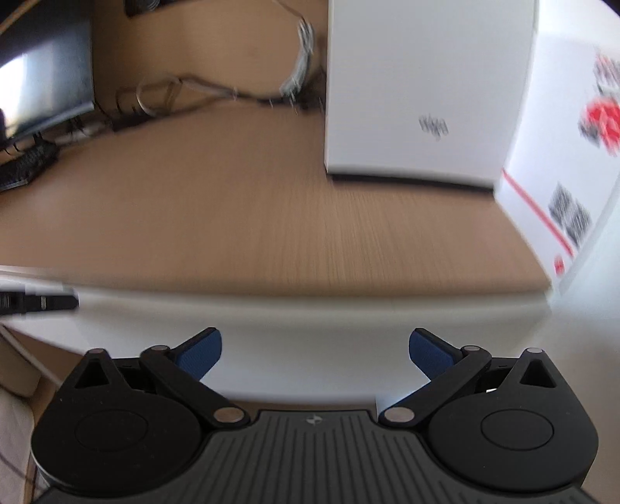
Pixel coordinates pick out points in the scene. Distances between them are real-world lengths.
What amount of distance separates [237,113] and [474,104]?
50.9cm

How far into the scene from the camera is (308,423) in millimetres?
55

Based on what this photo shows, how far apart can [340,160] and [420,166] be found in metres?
0.086

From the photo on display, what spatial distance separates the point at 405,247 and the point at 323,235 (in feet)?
0.227

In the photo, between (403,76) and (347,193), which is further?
(347,193)

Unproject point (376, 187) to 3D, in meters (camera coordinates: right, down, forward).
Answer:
(0.068, -0.082, 0.302)

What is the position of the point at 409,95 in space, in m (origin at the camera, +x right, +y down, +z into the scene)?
(0.091, -0.159, 0.230)

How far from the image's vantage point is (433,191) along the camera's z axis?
11.86 inches

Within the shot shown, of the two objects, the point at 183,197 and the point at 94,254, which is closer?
the point at 94,254

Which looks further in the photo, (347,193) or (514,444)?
(347,193)

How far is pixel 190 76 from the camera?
55.9 cm

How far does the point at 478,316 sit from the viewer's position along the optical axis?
0.216 m

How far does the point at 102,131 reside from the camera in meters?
0.573

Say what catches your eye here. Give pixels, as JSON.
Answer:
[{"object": "monitor", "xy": [47, 78]}]

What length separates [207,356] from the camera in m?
0.109

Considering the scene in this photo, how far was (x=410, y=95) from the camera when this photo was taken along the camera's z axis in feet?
0.757

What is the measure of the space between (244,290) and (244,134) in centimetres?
34.6

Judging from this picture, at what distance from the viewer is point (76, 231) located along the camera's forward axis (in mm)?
253
